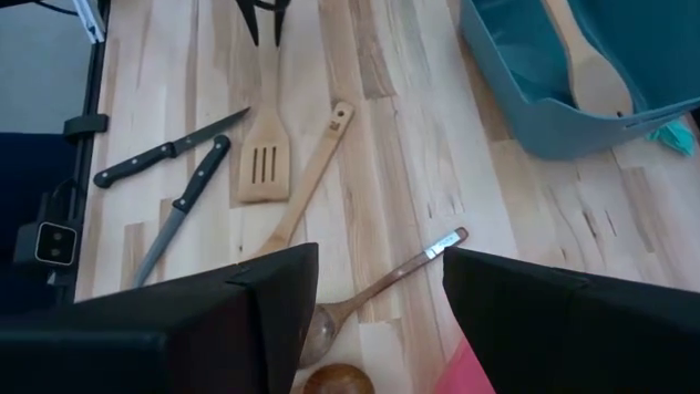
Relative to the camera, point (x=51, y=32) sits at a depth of 181 cm.
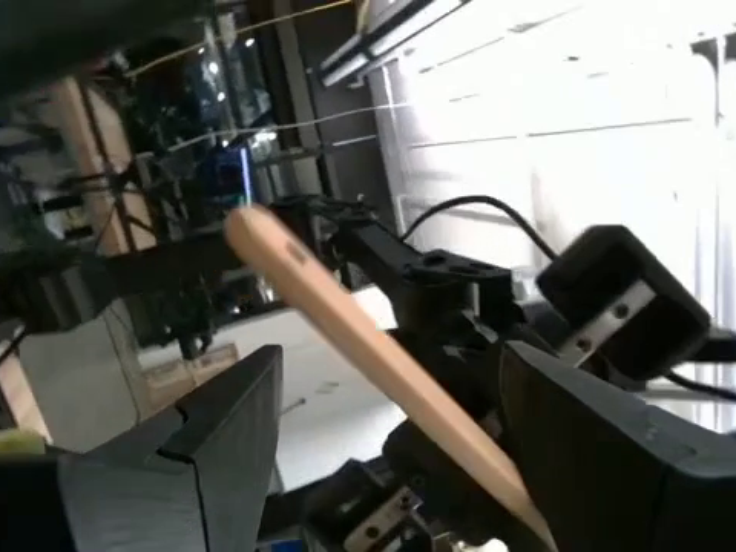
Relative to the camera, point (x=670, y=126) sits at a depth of 215 cm.
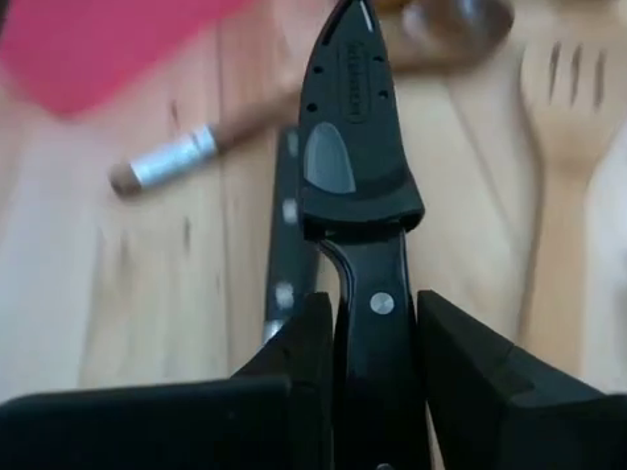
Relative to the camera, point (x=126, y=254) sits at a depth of 19 cm.
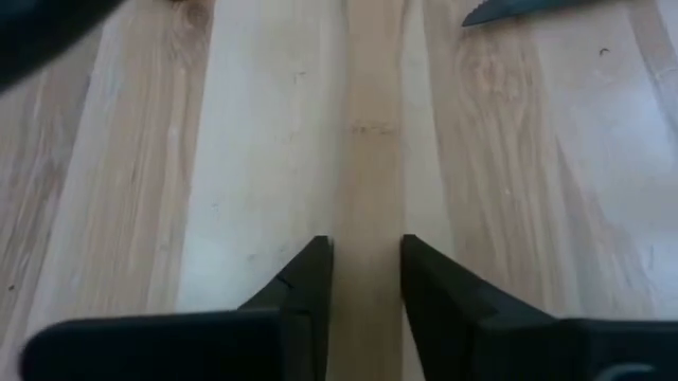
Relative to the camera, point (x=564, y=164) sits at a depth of 11 cm.
